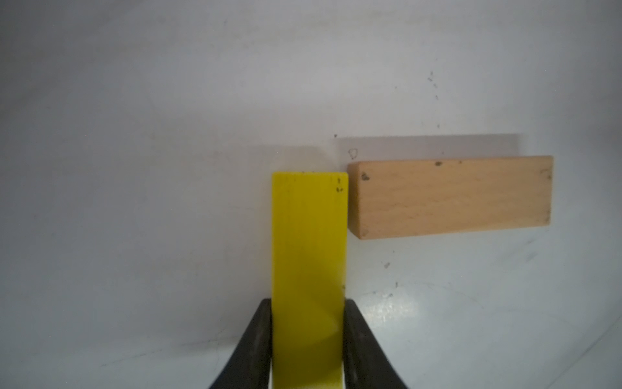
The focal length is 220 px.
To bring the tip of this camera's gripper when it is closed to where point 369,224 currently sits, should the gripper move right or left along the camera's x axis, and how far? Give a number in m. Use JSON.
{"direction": "right", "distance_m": 0.024}

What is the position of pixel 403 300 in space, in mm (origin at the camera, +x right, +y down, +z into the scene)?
(46, 50, 105)

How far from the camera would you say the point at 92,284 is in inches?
3.48

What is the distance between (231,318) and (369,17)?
135 millimetres

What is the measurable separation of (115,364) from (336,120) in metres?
0.14

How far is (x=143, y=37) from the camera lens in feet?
0.27

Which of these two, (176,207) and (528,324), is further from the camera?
(528,324)

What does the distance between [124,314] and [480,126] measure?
0.17m

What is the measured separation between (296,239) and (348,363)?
0.159ft

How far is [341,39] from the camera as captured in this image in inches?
3.59

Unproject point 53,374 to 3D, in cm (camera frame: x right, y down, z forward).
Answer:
(-10.4, 7.1, 8.9)

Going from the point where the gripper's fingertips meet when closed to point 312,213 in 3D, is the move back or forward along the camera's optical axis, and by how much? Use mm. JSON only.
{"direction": "back", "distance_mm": 17}

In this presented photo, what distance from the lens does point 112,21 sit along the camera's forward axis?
8.2 cm

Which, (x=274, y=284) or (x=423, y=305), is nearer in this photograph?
(x=274, y=284)

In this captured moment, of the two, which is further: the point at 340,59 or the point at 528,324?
the point at 528,324

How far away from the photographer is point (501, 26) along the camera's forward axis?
0.10 m

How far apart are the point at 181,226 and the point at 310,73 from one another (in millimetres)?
80

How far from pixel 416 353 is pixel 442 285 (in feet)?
0.11

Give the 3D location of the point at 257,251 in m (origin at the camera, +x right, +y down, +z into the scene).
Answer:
(-0.022, 0.025, 0.095)

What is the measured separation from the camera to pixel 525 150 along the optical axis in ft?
0.35

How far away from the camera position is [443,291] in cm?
10.7

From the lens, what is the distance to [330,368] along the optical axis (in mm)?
82

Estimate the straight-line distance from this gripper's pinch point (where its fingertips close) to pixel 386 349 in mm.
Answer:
46

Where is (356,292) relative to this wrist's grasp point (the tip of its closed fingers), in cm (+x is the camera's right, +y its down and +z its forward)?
(2.2, -0.5, 0.7)

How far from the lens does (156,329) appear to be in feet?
0.31
